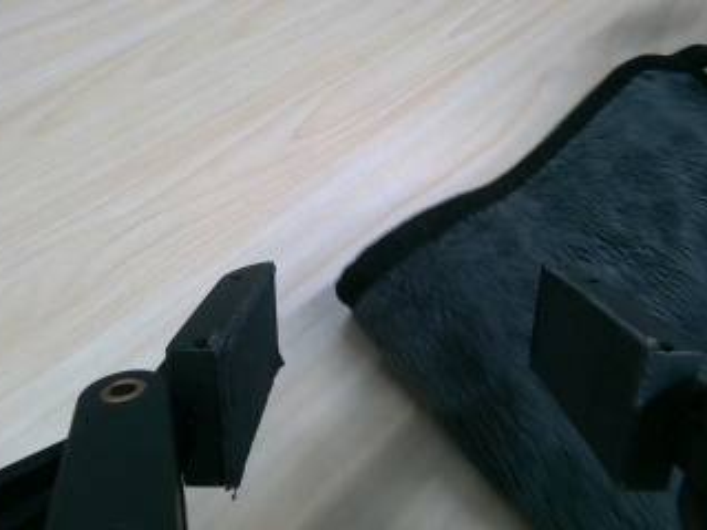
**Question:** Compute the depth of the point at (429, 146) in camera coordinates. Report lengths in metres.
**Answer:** 0.191 m

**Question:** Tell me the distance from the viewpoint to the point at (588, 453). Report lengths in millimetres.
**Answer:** 104 mm

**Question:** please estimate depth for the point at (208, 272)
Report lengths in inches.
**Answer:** 6.2 in

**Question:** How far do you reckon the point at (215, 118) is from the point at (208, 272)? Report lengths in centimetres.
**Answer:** 7.3 cm

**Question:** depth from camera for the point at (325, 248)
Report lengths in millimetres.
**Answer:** 164 mm

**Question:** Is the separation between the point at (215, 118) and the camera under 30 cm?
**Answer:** yes

